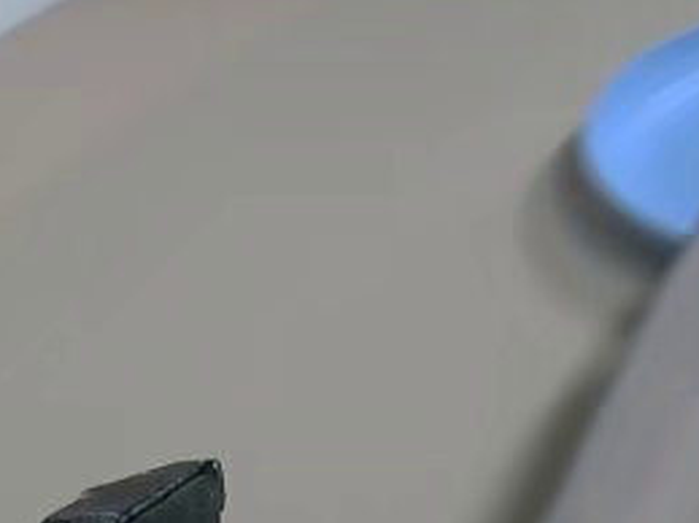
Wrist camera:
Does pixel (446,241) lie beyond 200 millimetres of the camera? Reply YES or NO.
YES
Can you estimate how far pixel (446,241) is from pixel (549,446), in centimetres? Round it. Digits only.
11
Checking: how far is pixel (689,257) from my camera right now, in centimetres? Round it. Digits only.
30
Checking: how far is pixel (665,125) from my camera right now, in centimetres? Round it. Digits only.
42
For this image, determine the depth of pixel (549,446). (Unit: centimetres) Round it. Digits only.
30
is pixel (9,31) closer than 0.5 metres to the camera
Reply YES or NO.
NO
